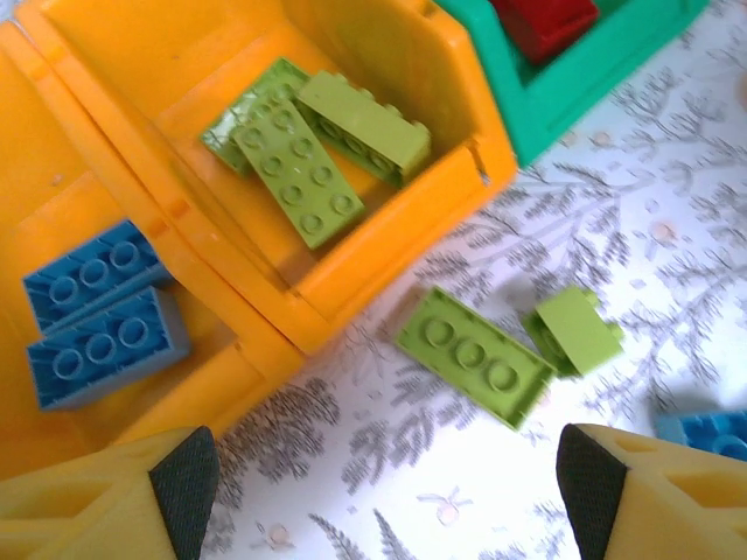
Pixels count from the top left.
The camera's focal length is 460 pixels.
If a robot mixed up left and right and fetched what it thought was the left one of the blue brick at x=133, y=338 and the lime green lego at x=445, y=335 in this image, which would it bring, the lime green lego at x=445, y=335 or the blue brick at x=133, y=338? the lime green lego
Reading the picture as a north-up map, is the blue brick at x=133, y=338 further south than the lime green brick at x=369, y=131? yes
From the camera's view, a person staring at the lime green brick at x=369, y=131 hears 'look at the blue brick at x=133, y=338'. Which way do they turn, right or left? left
